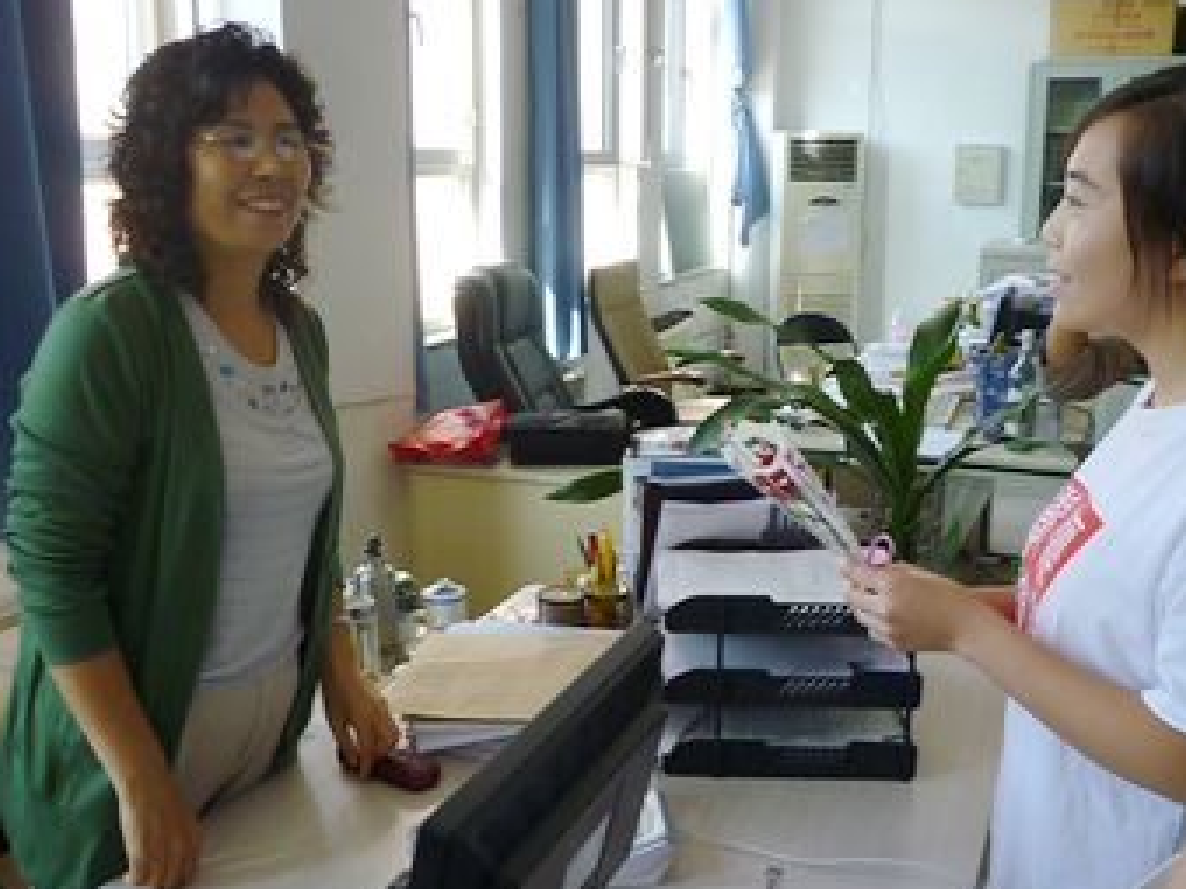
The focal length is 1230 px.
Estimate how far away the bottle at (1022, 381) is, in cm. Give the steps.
Edge pixels: (1027, 329), (1018, 446)
True size ≈ 34.0 cm
Apparent size = √((1027 − 1018)² + (446 − 329)²) = 117 px
Distance from the camera = focal length × true size / apparent size = 1230 × 34.0 / 117 = 357.4 cm
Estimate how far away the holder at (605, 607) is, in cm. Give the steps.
Edge pixels: (583, 604), (632, 604)
True size ≈ 8.7 cm
Apparent size = 632 − 583 = 49 px
Distance from the camera = focal length × true size / apparent size = 1230 × 8.7 / 49 = 218.4 cm
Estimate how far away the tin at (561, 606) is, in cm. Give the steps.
Edge pixels: (537, 605), (585, 605)
True size ≈ 8.5 cm
Apparent size = 585 − 537 = 48 px
Distance from the camera = focal length × true size / apparent size = 1230 × 8.5 / 48 = 217.8 cm
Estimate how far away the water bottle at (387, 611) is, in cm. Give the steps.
Edge pixels: (375, 533), (393, 669)
True size ≈ 22.4 cm
Apparent size = √((393 − 375)² + (669 − 533)²) = 137 px
Distance from the camera = focal length × true size / apparent size = 1230 × 22.4 / 137 = 201.1 cm
